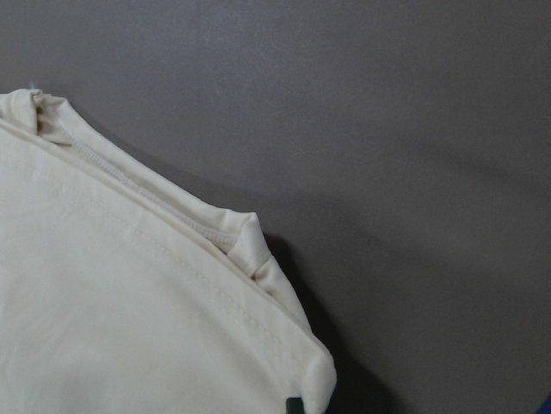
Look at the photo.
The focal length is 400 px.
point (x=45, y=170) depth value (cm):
24.0
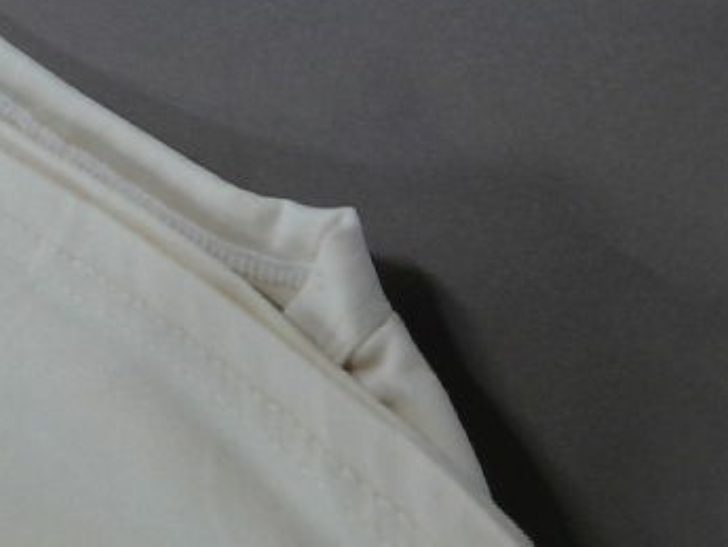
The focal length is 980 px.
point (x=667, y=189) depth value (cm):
18.2
